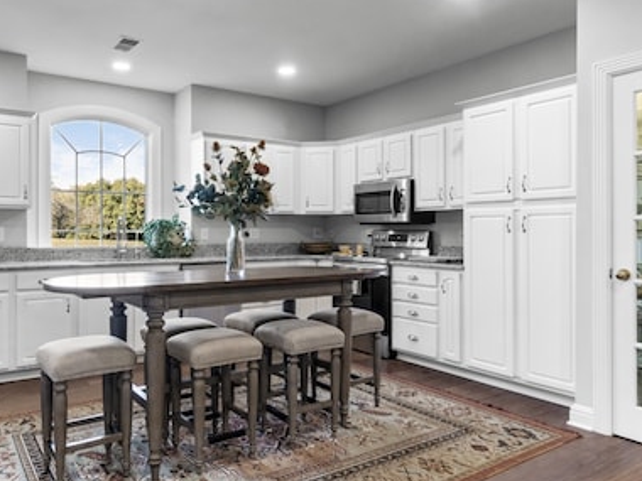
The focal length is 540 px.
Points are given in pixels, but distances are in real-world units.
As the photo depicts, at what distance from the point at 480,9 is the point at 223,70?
2340mm

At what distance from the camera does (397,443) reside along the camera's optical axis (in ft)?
9.86

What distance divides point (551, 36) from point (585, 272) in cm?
211

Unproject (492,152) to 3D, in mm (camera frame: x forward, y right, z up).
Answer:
(4129, 1251, 656)

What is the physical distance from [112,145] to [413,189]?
3.07m

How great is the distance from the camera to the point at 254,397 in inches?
107

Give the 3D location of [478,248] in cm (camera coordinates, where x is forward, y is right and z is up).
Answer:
(421, 117, -6)

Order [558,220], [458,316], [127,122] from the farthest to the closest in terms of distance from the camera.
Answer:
[127,122], [458,316], [558,220]

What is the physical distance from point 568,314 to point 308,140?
3731mm

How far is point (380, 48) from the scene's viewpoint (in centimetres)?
463

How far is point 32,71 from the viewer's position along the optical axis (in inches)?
188

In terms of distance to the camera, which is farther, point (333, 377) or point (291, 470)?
point (333, 377)

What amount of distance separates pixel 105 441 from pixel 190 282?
32.5 inches

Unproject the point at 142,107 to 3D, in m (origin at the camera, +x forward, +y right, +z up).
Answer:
(5.52, -1.91, 1.43)

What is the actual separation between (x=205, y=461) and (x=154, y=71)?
371 centimetres

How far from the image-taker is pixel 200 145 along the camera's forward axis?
5.32 meters

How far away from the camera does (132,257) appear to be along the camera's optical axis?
5.13 meters

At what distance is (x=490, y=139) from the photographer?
13.6 feet

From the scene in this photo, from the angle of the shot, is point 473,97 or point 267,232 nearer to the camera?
point 473,97

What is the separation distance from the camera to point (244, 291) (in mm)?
2804

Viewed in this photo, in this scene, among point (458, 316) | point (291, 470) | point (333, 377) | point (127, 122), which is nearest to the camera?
point (291, 470)

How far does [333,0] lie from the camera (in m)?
3.66

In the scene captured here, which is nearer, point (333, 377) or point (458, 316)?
point (333, 377)
